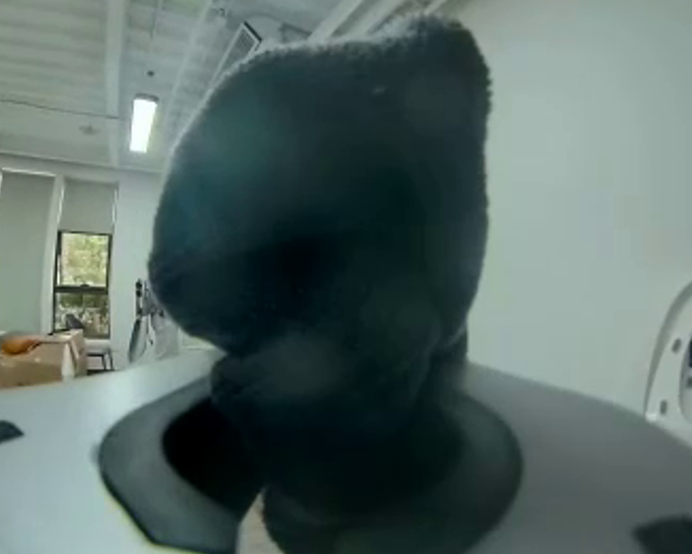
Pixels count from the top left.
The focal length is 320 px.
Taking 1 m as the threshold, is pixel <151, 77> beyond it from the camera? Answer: yep
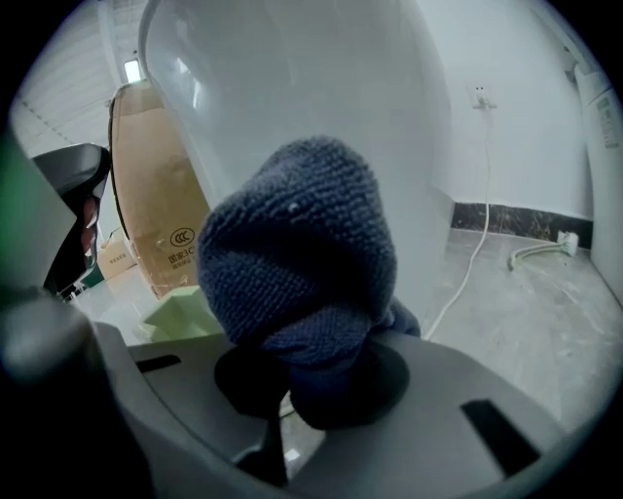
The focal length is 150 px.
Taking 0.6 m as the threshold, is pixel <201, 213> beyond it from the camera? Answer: nope
